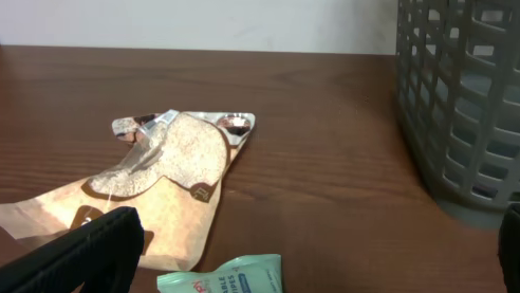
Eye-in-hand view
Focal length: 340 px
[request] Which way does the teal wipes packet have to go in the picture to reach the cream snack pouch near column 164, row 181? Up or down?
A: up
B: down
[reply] A
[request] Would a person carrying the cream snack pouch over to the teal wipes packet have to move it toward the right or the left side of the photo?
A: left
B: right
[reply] B
